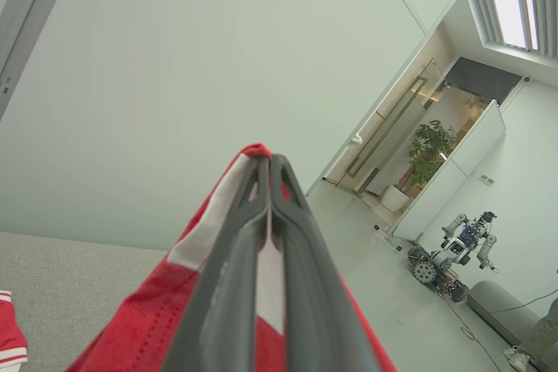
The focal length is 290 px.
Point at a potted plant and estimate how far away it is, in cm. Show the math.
Pixel: (433, 140)
Endpoints: (399, 210), (441, 124)
Size in pixels = √((441 - 399)² + (210 - 124)²) = 96 px
Real size ≈ 131.0 cm
Distance = focal length · real size / size in pixels = 290 · 131.0 / 96 = 395.7 cm
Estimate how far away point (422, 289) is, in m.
2.42
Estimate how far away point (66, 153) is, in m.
0.67
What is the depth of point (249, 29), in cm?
70.4
